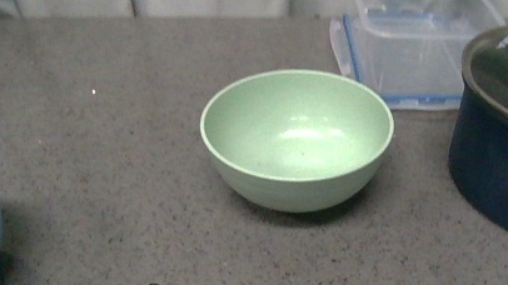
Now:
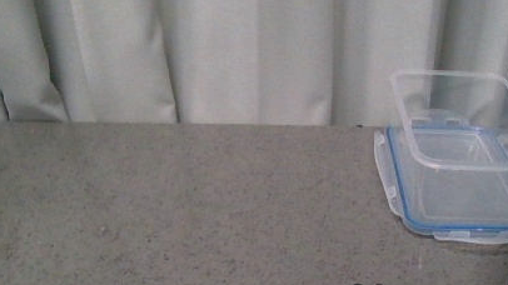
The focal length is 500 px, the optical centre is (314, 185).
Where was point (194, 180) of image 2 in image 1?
[154, 67]
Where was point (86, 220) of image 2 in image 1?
[49, 104]
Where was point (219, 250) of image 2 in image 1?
[182, 124]
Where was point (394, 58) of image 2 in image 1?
out of view
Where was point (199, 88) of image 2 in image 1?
out of view
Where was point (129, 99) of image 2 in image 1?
out of view
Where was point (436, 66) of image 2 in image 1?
out of view
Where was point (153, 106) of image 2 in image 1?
out of view
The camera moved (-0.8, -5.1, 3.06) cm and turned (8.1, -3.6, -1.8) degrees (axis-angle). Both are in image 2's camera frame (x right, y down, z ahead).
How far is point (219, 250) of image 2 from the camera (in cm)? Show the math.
In image 1: (182, 124)
Lens distortion: small
Corrected for the turn = (182, 124) rotated by (-8.1, 3.6, 1.8) degrees = (217, 192)
Parallax in y = 192 − 250 = -58 px
Pixels from centre = 192 − 185 = 7 px
Depth = (focal length × move down − pixels from centre × move ahead) ÷ parallax = (500 × (-5.1) − 7 × 3.06) ÷ (-58) = (-2550 − 21.42) ÷ (-58) = -2571.42 ÷ (-58) = 44.3 cm
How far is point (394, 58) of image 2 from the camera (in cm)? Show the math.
In image 1: out of view, so can't triangulate
Estimated depth ≈ 60.9 cm
